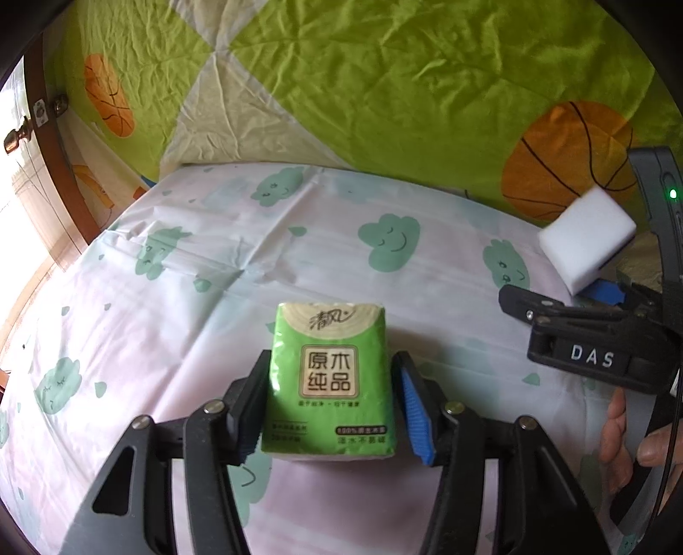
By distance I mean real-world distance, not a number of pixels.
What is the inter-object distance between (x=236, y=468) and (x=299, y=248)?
141 millimetres

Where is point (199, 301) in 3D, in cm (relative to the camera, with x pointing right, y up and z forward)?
(-8.4, -0.6, 14.7)

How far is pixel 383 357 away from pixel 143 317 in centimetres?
15.2

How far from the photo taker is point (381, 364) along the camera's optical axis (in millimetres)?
101

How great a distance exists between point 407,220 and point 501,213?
10.4 centimetres

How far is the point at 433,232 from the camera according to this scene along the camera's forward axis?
19.5cm

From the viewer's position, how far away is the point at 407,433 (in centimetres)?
10.5

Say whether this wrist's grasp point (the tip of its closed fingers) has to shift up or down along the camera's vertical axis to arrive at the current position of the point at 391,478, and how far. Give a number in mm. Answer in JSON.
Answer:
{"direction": "down", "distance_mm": 47}

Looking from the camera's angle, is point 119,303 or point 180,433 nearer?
point 180,433

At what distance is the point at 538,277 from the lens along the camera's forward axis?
168 millimetres

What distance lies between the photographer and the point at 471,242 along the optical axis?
0.189 m

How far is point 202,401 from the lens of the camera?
0.362 ft

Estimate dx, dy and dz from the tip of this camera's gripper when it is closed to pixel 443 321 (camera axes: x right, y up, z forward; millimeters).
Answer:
(64, 18, 12)

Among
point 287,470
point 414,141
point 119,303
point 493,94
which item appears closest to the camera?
point 287,470

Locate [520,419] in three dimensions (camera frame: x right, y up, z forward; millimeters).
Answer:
(62, -43, 63)

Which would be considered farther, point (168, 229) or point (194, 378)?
point (168, 229)

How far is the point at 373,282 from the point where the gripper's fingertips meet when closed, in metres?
0.056

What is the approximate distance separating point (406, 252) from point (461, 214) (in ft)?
0.266

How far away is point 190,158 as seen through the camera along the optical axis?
26.6 cm

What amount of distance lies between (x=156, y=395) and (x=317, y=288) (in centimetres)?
11.4

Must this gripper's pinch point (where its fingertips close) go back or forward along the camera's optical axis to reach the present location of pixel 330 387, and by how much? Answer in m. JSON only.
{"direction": "back", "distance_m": 0.037}

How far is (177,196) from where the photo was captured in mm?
234

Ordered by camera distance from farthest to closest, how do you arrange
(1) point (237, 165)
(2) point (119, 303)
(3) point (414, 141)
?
1. (1) point (237, 165)
2. (3) point (414, 141)
3. (2) point (119, 303)

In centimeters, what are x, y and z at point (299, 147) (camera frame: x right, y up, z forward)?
(-3.2, 13.7, 21.9)

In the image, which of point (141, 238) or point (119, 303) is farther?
point (141, 238)

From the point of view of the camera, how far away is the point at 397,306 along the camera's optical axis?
149mm

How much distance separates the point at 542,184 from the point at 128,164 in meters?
0.570
